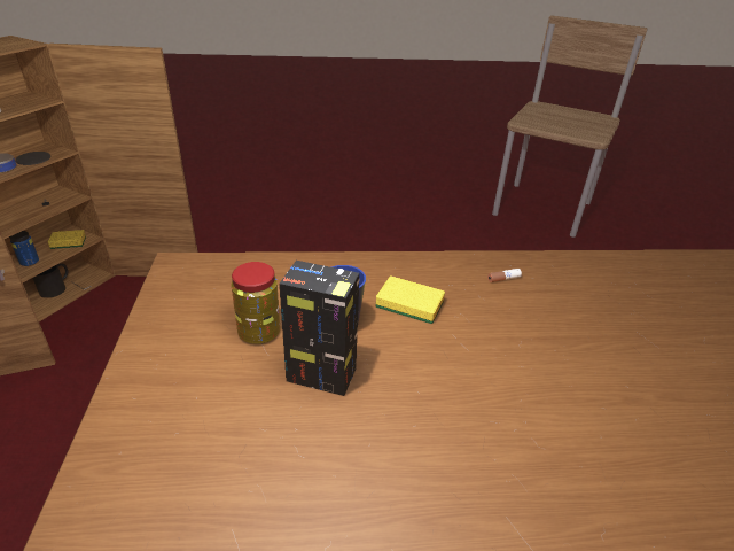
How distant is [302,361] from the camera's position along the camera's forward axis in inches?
30.73

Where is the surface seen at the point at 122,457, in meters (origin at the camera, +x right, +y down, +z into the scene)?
(-0.321, 0.238, 0.700)

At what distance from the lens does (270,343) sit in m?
0.88

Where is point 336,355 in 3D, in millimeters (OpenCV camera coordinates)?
(-43, 112, 753)

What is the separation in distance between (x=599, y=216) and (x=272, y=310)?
7.504ft

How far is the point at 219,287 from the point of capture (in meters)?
1.00

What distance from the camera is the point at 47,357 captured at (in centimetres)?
170.3

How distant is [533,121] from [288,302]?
2.06 meters

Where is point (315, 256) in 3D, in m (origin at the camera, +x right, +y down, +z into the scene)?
(-0.105, -0.039, 1.098)

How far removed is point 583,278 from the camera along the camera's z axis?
107.2 cm

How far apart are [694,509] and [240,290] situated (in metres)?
0.68

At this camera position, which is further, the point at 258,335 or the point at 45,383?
the point at 45,383

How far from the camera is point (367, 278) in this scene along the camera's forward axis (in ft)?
3.42

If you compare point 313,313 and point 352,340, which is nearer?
point 313,313

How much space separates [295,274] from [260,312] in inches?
5.77

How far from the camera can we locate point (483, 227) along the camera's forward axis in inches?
100.37

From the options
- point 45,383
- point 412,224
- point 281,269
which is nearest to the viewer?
point 281,269

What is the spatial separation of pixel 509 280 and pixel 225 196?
6.458 feet

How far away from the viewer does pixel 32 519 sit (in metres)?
1.31

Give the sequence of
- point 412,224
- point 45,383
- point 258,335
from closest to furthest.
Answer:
point 258,335, point 45,383, point 412,224

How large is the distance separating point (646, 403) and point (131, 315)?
85.1cm

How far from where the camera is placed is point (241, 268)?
0.84 m
